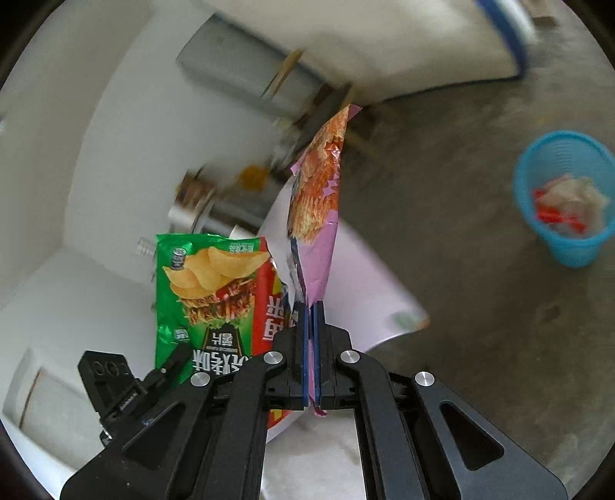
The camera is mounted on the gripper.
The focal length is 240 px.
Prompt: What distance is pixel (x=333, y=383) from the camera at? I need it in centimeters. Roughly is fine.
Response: 7

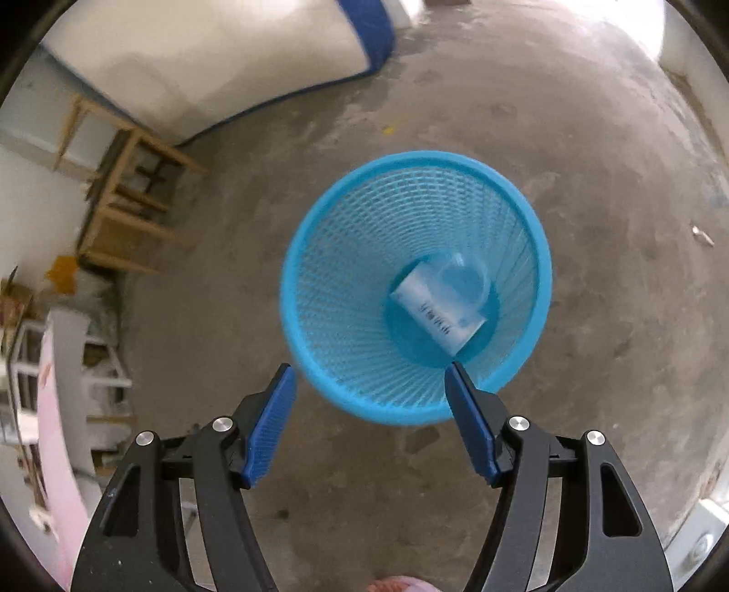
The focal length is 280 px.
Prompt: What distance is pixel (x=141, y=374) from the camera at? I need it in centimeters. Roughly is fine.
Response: 75

